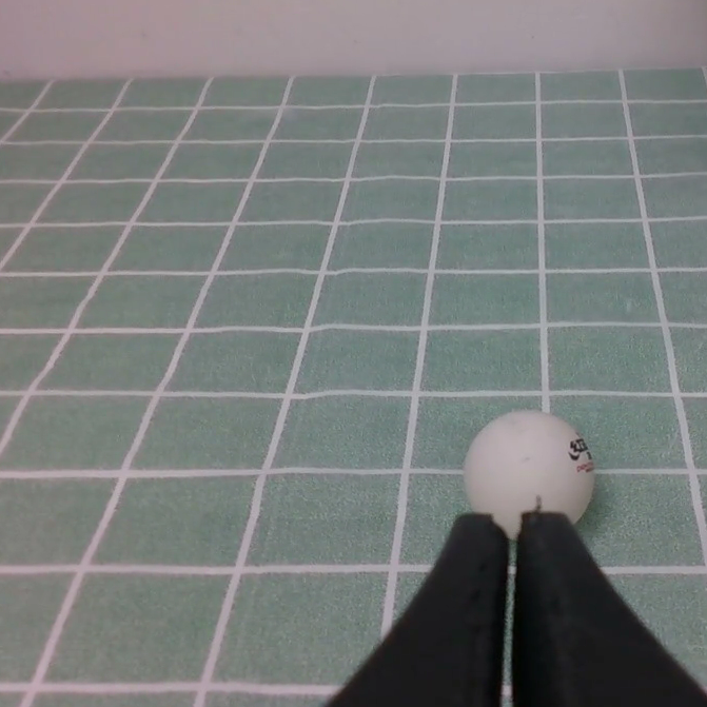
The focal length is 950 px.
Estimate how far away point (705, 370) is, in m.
0.339
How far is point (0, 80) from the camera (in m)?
0.545
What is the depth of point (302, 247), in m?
0.409
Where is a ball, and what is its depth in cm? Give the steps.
Location: (530, 458)
Edges: (465, 488), (591, 453)
Span in the image = sqrt((591 - 465)^2 + (488 - 453)^2) = 131 px
Real span: about 3.8 cm
Distance = focal length * real span / span in the image = 950 * 3.8 / 131 = 27.6 cm
